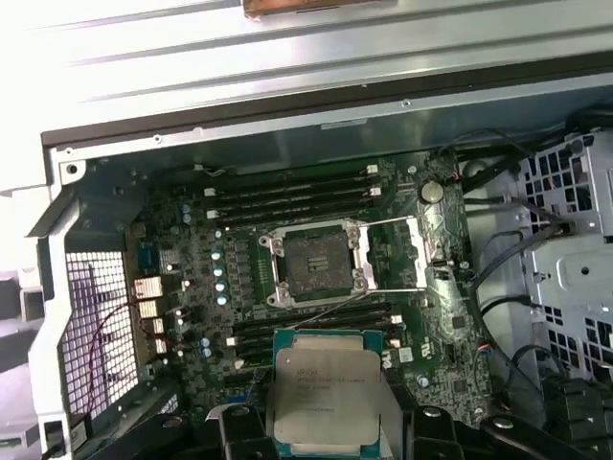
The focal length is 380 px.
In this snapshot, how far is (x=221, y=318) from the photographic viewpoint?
1.156ft

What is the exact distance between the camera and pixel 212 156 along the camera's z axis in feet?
0.935

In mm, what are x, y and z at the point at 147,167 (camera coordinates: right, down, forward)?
(-117, -50, 283)

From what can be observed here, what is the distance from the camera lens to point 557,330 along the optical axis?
340 millimetres

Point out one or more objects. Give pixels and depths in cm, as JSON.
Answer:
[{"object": "socket", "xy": [316, 264], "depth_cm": 35.1}]

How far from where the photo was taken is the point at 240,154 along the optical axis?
0.290m

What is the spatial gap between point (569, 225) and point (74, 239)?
362 millimetres

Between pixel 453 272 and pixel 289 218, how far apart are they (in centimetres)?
16.0

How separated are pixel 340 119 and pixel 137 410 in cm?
25.5

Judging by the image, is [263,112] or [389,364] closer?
[263,112]

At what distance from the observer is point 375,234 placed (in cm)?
35.3

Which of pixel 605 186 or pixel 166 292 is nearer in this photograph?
pixel 605 186

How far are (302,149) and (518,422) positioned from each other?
0.235 metres

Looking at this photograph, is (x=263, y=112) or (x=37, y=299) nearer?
(x=263, y=112)

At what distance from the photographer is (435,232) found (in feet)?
1.158

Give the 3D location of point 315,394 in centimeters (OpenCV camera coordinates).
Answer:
(0.4, 6.5, 15.3)

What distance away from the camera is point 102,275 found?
0.283 m

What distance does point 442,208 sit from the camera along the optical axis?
35.3 centimetres
